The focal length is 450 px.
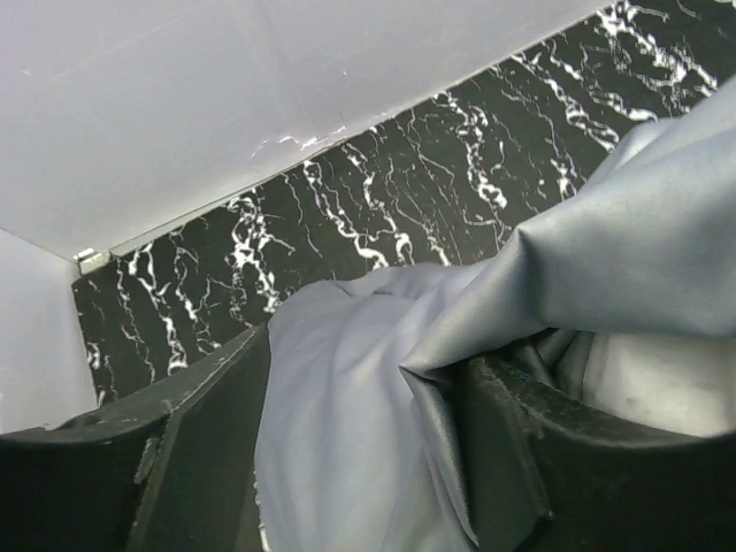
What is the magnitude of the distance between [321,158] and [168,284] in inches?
10.67

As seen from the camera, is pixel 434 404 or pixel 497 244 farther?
pixel 497 244

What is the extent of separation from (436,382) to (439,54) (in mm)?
581

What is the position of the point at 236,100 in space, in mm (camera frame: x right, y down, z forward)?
(-148, -213, 536)

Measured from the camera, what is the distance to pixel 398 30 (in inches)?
21.24

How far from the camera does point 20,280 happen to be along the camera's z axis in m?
0.549

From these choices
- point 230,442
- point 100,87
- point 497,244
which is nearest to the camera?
point 230,442

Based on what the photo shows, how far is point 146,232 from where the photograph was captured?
2.104 ft

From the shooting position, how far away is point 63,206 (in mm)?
563

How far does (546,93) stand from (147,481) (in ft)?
2.204

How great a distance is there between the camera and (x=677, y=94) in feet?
1.868

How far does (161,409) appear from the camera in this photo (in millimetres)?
78

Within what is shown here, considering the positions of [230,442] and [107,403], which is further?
[107,403]

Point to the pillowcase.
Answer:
(345, 414)

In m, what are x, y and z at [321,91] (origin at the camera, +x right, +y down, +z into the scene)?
(-0.049, -0.239, 0.571)

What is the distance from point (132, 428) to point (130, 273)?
2.052 feet

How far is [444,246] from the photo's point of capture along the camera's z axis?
0.554m

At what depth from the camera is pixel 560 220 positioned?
9.3cm
